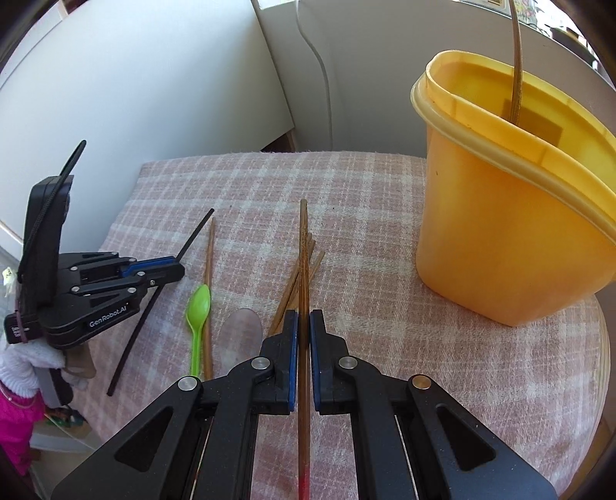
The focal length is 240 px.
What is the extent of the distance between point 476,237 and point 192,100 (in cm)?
46.5

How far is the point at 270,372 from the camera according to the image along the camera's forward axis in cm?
7.3

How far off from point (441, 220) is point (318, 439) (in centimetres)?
15.5

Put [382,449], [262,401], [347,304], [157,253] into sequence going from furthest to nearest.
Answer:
[157,253], [347,304], [262,401], [382,449]

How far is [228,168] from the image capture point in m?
0.28

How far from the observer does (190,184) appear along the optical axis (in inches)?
11.19

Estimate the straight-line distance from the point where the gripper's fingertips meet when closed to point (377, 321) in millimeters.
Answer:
60

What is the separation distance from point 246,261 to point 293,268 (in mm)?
45

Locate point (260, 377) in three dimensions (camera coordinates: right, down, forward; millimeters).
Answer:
(-14, 41, 71)

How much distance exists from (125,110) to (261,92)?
28.2cm

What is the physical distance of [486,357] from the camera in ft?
0.40

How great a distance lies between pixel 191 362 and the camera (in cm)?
16.8

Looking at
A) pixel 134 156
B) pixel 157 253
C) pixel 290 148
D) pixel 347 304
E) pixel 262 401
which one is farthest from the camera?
pixel 290 148

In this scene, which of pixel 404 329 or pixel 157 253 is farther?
pixel 157 253

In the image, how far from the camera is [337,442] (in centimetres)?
12.3

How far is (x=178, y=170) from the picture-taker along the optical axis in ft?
1.01

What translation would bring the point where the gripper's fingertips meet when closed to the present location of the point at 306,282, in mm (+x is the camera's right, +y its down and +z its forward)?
(1, -20, 13)

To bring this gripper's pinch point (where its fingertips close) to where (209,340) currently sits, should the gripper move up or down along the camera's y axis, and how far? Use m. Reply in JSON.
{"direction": "down", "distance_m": 0.033}

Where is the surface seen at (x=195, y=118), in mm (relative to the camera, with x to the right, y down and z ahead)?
(-205, -260, 360)

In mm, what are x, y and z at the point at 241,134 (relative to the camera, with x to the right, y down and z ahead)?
(-133, -263, 453)

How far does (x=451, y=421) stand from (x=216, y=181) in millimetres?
307

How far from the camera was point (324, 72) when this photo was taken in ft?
1.03

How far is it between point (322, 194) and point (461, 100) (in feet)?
0.59

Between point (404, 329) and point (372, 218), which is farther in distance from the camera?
point (372, 218)

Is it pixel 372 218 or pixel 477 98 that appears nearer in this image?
pixel 477 98

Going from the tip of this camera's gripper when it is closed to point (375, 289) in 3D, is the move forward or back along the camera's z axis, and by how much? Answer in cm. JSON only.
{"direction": "forward", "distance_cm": 4.1}

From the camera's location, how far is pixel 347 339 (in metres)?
0.16
